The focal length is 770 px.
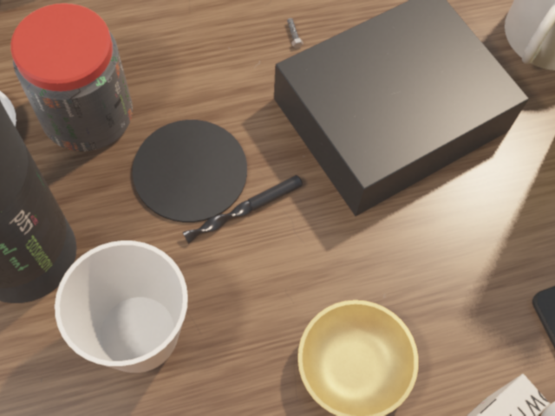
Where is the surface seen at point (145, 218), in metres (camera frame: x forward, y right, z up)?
(0.668, -0.114, -0.009)

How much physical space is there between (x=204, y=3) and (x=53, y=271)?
31.3 cm

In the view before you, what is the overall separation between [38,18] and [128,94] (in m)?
0.102

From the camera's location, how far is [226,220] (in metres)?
0.663

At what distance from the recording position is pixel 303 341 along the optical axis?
601mm

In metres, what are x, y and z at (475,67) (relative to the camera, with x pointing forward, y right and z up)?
(0.675, 0.176, 0.125)

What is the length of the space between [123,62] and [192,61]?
64 mm

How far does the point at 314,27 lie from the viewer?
29.81 inches

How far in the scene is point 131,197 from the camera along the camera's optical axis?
676 mm

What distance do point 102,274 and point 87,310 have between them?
3.2 cm

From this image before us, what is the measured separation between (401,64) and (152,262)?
280mm

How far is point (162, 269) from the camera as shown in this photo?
0.579 metres

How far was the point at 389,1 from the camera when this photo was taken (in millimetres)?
774

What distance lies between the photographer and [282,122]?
711 mm

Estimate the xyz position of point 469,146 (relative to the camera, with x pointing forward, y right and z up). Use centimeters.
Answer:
(68.4, 17.3, 5.6)

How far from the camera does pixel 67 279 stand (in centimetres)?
55.2

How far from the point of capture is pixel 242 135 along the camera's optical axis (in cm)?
70.4
